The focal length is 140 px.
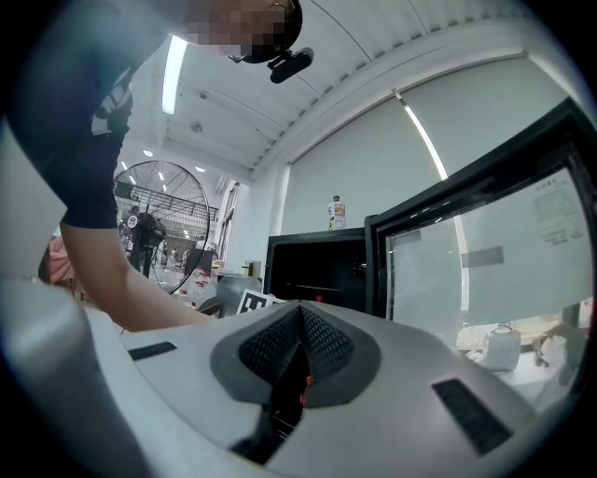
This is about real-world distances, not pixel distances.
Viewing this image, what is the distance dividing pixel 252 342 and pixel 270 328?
14 millimetres

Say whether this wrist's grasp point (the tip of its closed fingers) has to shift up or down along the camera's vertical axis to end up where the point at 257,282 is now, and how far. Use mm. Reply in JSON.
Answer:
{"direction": "down", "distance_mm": 440}

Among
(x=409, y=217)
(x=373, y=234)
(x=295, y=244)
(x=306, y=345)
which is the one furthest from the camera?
(x=295, y=244)

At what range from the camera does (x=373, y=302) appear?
0.819ft

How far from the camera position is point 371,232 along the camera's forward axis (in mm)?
283

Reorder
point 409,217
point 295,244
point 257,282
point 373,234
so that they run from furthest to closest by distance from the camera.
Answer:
point 257,282
point 295,244
point 373,234
point 409,217

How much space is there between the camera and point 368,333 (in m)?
0.064

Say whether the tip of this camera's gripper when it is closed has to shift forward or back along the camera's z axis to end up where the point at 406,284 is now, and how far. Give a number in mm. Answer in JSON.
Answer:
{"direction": "forward", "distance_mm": 108}

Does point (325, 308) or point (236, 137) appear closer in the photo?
point (325, 308)

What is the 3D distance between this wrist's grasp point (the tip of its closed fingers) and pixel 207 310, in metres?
1.011

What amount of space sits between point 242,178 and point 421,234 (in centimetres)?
282.4

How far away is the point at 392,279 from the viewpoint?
0.242 m

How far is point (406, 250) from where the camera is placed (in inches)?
8.76

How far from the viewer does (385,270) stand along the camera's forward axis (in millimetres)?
256

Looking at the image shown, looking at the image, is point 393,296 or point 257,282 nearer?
point 393,296

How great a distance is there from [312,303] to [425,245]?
8.50 inches

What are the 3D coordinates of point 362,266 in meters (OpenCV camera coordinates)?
(0.168, 0.079, 0.378)

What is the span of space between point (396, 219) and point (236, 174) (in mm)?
2799

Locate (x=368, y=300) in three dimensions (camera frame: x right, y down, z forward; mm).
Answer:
(135, 126, 261)

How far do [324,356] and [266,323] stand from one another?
4.3 cm

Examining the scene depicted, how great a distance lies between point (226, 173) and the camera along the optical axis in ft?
7.276

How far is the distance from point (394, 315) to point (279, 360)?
24.8cm

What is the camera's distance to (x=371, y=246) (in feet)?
0.917

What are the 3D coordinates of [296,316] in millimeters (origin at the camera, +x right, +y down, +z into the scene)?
(-5, 58, 98)

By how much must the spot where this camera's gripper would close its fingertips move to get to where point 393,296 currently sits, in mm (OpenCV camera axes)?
(180, 58, 127)

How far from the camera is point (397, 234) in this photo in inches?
9.39

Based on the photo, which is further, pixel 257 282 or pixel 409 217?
pixel 257 282
